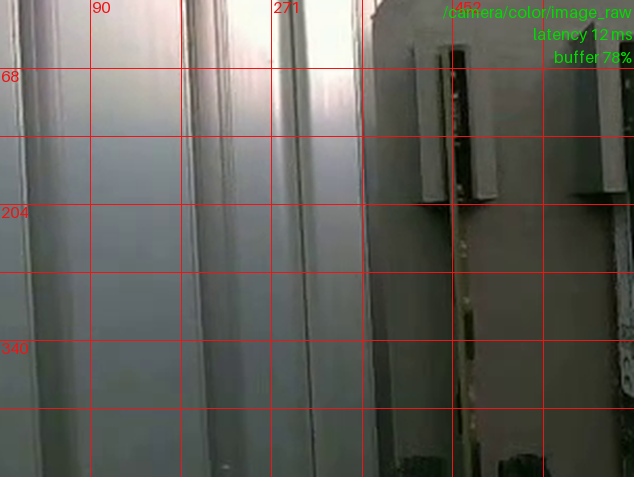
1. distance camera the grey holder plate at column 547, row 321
That's 183mm.
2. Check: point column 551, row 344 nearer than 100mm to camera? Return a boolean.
False
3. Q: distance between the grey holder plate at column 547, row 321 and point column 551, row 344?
Approximately 5mm.
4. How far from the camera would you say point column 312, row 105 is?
I'd estimate 195mm.
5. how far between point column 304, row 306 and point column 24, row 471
Close to 77mm.
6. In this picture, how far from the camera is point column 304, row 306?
Roughly 197mm.
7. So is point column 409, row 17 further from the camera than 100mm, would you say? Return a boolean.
True
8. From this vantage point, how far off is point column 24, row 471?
The camera is 205mm from point column 24, row 471.
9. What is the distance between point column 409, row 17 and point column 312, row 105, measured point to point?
Close to 31mm.
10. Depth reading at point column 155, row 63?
It's 199mm away.
